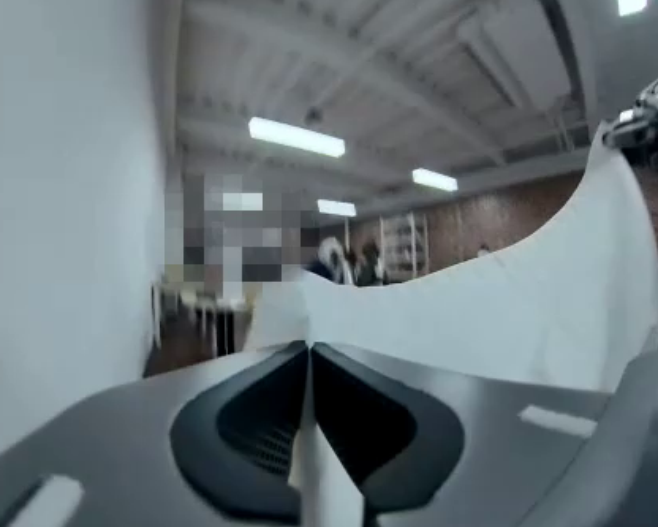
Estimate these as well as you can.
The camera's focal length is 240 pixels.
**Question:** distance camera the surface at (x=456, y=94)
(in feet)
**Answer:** 8.0

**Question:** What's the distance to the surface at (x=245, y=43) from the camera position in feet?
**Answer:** 5.2

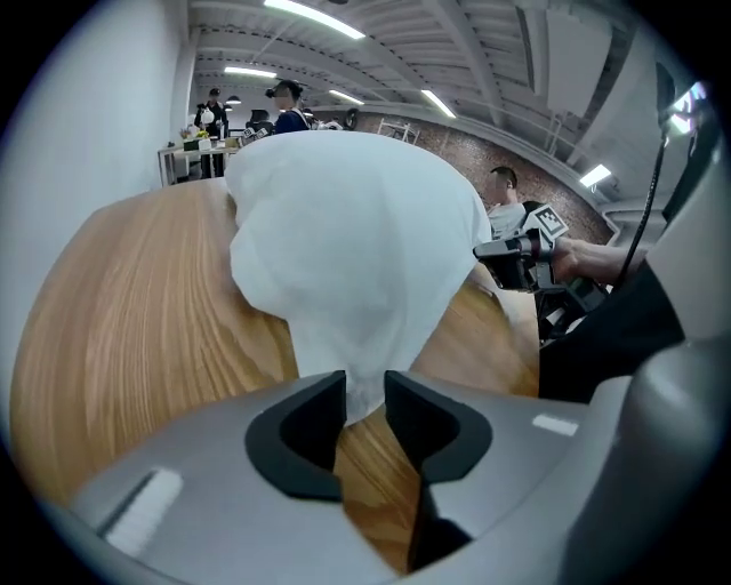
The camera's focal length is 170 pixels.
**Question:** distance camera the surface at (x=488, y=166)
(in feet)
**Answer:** 10.6

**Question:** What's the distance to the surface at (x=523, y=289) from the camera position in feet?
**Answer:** 0.9

